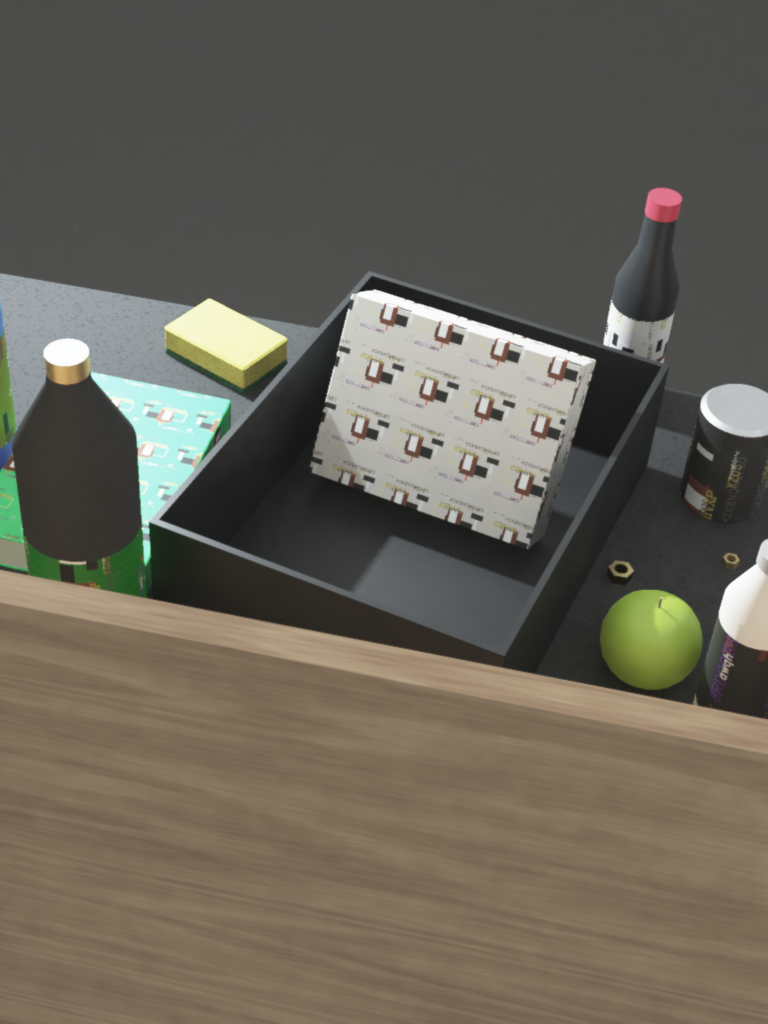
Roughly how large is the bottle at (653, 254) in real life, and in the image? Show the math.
True size ≈ 16.0 cm
Opposite edges: (632, 353), (667, 189)
Size in the image = √((667 - 632)² + (353 - 189)²) = 168 px
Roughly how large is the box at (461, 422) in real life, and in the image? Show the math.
True size ≈ 21.8 cm
Opposite edges: (331, 381), (567, 456)
Size in the image = √((567 - 331)² + (456 - 381)²) = 248 px
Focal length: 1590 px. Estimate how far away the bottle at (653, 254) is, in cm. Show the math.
Depth = focal length × true size / size in the image = 1590 × 16.0 / 168 = 151.4 cm
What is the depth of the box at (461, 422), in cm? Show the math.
Depth = focal length × true size / size in the image = 1590 × 21.8 / 248 = 139.8 cm
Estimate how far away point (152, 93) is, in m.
3.751
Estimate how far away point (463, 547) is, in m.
1.411
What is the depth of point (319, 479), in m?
1.467
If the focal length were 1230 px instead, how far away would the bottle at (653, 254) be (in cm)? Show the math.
Depth = focal length × true size / size in the image = 1230 × 16.0 / 168 = 117.1 cm
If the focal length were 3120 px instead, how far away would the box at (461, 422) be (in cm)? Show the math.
Depth = focal length × true size / size in the image = 3120 × 21.8 / 248 = 274.3 cm
